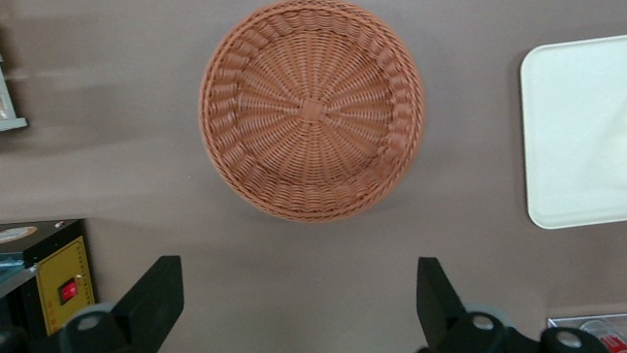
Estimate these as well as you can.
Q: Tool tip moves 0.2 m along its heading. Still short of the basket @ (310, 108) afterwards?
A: yes
